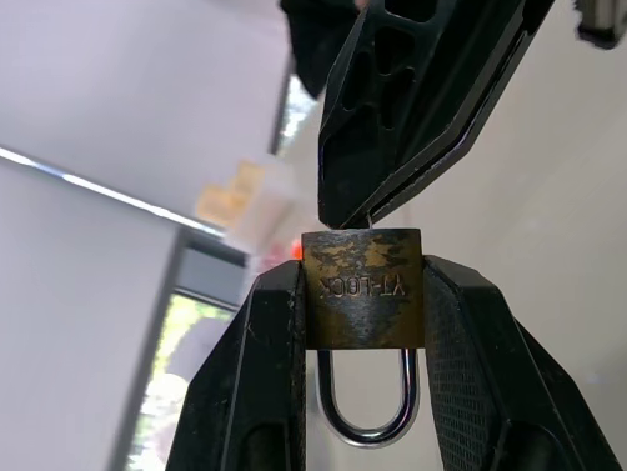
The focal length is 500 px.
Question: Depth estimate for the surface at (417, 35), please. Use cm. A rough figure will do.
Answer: Approximately 8cm

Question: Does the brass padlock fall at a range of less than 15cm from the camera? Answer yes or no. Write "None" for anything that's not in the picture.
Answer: Yes

